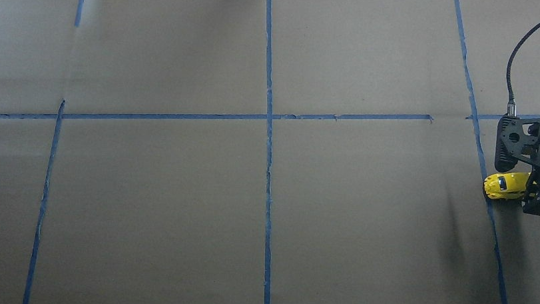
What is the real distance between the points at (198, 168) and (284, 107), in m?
0.205
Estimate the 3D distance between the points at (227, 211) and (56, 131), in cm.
36.8
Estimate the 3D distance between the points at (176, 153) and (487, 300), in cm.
60.5
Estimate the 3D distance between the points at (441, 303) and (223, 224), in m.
0.394
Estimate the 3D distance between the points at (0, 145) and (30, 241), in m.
0.199
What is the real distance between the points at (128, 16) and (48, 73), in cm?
20.0
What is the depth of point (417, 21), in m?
0.981
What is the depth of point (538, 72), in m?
0.939
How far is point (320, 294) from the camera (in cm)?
78.4
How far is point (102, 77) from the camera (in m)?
0.928
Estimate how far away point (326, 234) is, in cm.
82.0
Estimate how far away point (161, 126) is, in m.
0.893
